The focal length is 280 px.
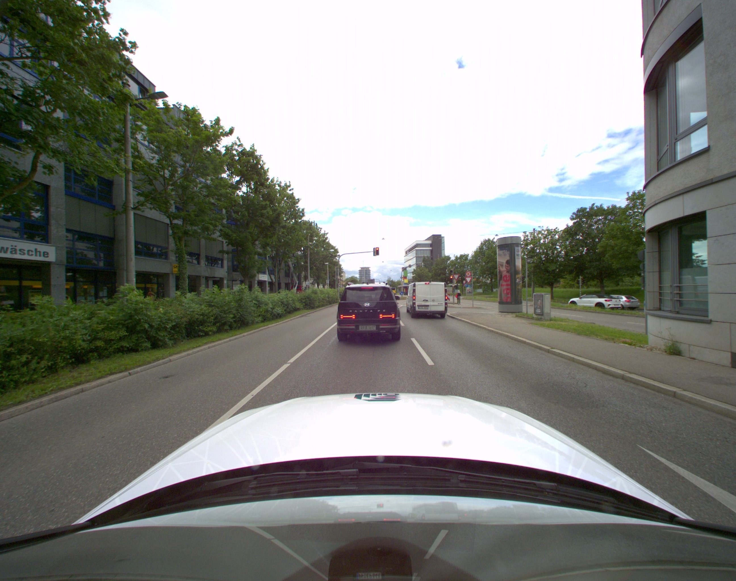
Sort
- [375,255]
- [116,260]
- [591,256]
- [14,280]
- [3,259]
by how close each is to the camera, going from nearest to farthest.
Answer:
1. [3,259]
2. [14,280]
3. [116,260]
4. [375,255]
5. [591,256]

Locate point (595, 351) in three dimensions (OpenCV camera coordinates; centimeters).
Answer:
(491, 136, 608)

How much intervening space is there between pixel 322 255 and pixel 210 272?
77.3 ft

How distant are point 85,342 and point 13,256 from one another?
38.1ft

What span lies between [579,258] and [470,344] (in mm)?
40808

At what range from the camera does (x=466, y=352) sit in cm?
657

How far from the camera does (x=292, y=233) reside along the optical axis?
1353 inches

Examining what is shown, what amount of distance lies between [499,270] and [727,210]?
13.5m

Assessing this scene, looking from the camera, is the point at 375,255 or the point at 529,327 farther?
the point at 375,255

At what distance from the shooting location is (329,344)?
25.3ft

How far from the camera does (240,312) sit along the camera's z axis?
11.2 meters

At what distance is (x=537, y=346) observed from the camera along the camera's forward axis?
23.1 feet

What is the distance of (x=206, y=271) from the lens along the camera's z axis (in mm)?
25229

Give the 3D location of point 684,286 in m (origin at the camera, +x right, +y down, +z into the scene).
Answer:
(6.54, -0.04, 5.79)

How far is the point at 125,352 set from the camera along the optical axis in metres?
6.57

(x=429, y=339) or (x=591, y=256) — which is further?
(x=591, y=256)

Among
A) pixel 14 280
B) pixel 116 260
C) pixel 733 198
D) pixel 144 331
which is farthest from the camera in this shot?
pixel 116 260

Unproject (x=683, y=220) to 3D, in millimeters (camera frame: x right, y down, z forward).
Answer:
(6450, -1401, 5720)

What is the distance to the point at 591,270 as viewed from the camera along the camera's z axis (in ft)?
115

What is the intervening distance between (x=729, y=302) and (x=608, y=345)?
2.20 meters

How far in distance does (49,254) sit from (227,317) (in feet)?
34.2

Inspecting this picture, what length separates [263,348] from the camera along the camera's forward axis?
7.70 meters

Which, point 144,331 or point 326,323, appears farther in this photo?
point 326,323
